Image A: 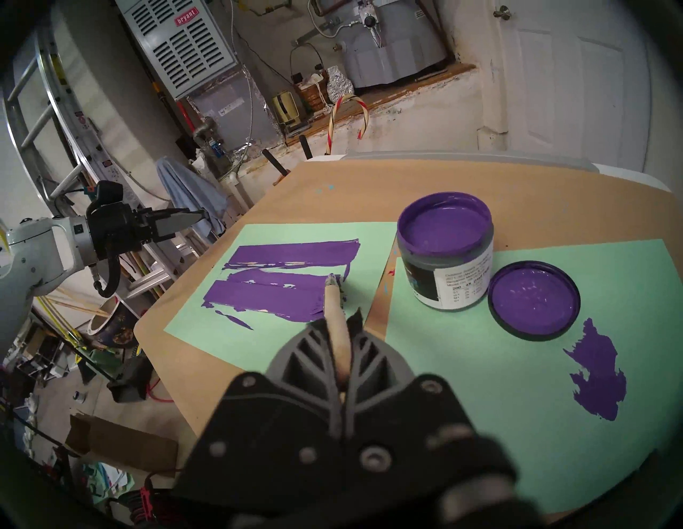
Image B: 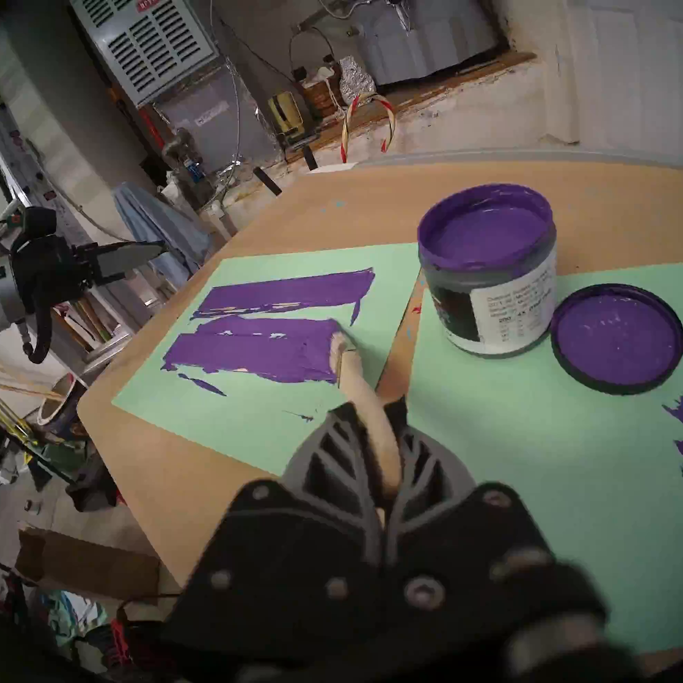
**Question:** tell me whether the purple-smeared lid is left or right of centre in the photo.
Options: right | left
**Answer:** right

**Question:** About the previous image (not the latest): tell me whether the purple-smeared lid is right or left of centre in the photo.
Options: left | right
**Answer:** right

